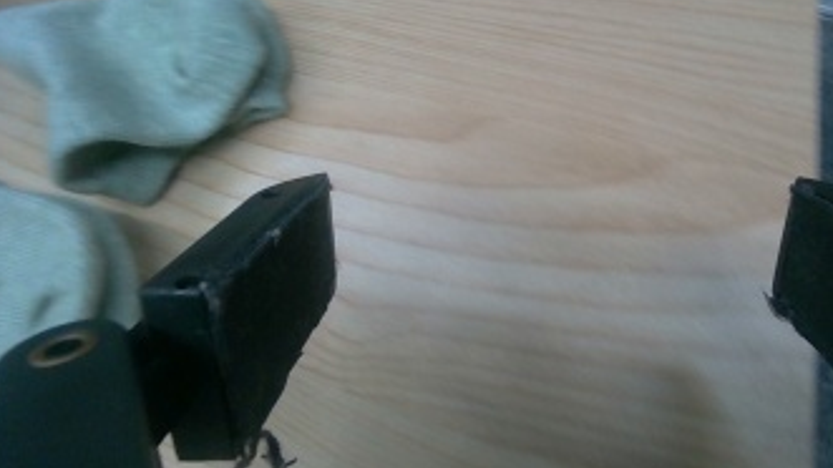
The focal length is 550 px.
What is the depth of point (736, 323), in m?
0.127
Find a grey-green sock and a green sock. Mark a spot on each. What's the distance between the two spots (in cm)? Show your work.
Grey-green sock: at (154, 61), depth ≈ 16.6 cm
Green sock: at (51, 257), depth ≈ 12.2 cm
Offset in the image plane ≈ 5.4 cm
Depth offset = 16.6 − 12.2 = 4.4 cm
Straight-line distance = √(offset in the image plane² + depth offset²) = √(5.4² + 4.4²) = 7.0 cm
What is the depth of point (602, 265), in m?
0.137
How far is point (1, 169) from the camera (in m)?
0.165
